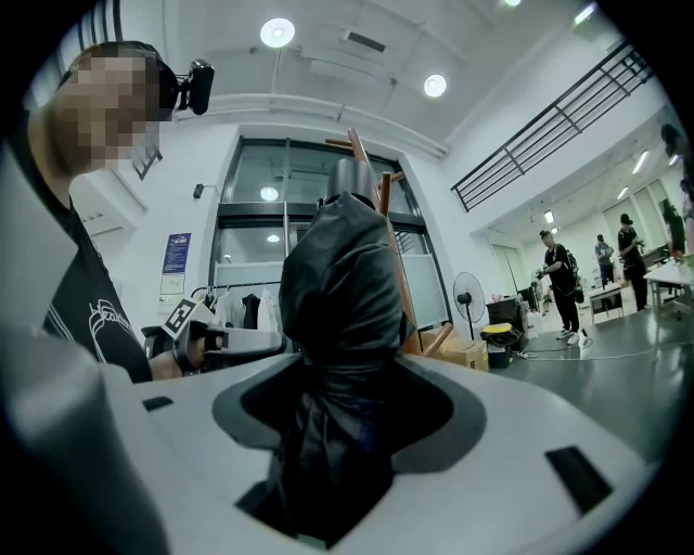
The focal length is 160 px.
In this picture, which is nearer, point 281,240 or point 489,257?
point 281,240

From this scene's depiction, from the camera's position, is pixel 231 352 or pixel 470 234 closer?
pixel 231 352

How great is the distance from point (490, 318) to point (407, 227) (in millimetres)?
2121

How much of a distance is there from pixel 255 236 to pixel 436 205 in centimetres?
325.1

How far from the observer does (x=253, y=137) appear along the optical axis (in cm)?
226.3

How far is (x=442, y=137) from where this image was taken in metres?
3.104

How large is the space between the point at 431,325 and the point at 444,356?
0.811 metres

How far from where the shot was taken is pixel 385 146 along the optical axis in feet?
9.812

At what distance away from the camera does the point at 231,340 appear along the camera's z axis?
0.532 feet

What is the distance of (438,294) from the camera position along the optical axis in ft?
8.766

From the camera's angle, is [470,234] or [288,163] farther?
[470,234]

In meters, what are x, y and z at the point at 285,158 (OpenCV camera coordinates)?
(-1.075, -2.035, 2.413)

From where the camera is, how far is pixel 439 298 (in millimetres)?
2653

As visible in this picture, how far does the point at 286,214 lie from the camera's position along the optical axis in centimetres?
200.6

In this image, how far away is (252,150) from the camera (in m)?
2.299

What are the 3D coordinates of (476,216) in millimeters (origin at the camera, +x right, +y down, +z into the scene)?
(2825, -1288, 2923)

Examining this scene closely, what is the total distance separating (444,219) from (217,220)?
372.3cm

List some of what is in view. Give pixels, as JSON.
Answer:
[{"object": "bunched cloth", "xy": [341, 292]}]
